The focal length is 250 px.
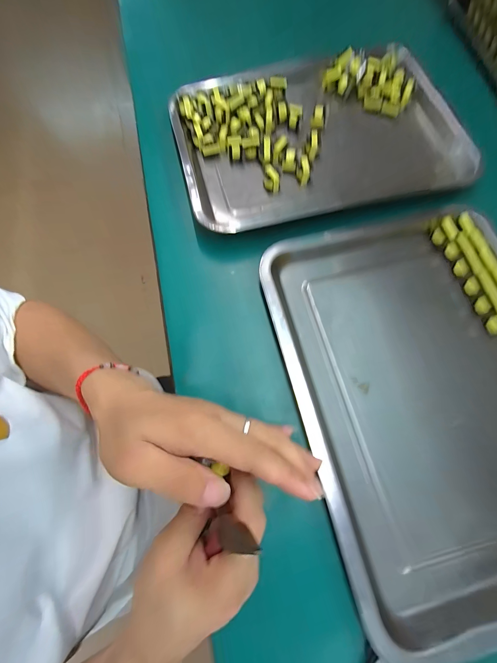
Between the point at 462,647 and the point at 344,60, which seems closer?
the point at 462,647

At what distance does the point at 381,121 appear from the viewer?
388mm

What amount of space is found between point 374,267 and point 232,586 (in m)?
0.326

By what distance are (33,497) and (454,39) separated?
3.662 feet

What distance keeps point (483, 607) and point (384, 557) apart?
78mm

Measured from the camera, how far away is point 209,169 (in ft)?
1.160

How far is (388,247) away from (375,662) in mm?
389

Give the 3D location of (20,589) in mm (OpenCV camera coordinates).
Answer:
(-176, 199, 196)

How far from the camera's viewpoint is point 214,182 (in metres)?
0.345

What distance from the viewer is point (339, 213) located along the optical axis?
0.992 feet

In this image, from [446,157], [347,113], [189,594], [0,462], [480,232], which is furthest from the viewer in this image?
[347,113]

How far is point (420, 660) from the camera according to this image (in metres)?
0.193

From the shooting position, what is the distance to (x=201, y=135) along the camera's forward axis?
0.348 m

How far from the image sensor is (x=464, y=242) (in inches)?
11.73

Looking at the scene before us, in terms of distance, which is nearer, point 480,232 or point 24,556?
point 24,556

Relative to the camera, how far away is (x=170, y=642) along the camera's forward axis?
154mm

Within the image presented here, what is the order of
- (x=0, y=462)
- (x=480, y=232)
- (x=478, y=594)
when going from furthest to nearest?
1. (x=480, y=232)
2. (x=478, y=594)
3. (x=0, y=462)

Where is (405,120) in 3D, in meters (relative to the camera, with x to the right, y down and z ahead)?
(0.236, -0.319, 0.383)

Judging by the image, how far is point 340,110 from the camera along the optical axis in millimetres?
403

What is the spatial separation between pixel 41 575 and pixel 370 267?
44.5cm

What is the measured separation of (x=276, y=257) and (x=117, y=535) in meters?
0.350

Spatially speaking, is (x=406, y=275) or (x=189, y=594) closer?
(x=189, y=594)

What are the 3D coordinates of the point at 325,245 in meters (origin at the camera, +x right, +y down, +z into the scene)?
(0.093, -0.103, 0.306)
